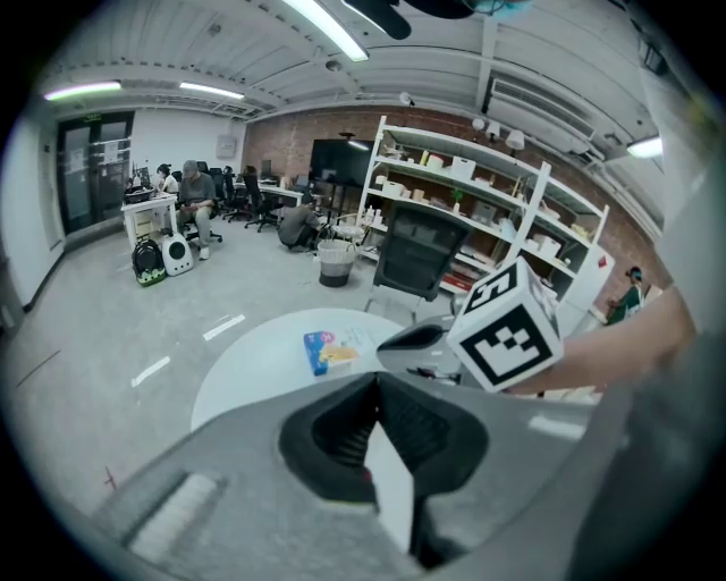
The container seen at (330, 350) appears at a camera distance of thirty-two centimetres.
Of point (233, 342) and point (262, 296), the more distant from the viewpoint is point (262, 296).
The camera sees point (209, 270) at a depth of one hundred forty centimetres.
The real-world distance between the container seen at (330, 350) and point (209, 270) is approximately one hundred ninety-three centimetres.
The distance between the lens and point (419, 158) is two hundred one centimetres.
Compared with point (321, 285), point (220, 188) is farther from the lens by one hundred eleven centimetres.
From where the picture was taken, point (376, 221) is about two hundred eighteen centimetres away.
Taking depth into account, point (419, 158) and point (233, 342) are two hundred ninety centimetres apart.
